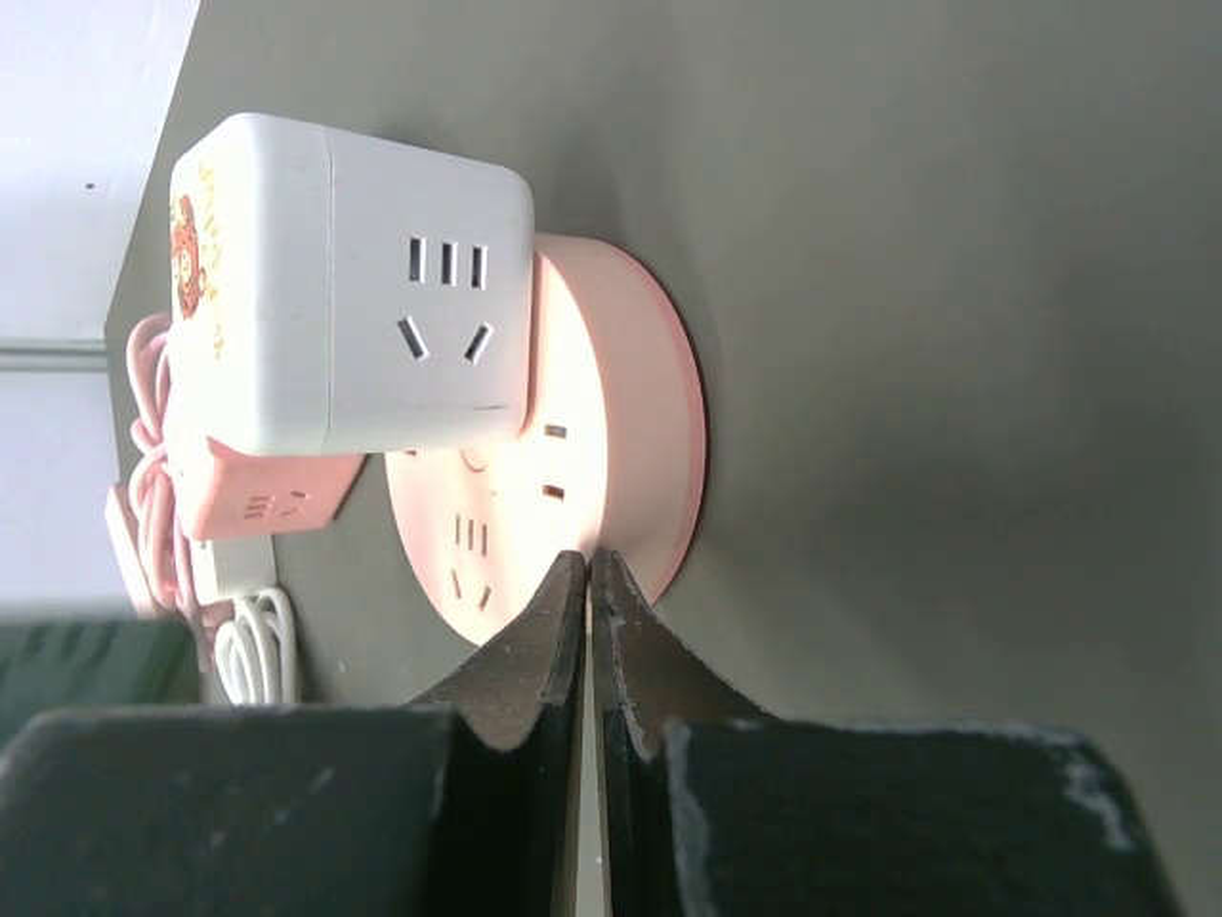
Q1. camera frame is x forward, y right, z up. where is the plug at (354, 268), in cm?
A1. (13.0, -4.5, 3.4)

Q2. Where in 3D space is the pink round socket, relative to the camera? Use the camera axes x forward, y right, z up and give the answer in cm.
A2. (14.6, -0.2, -0.1)

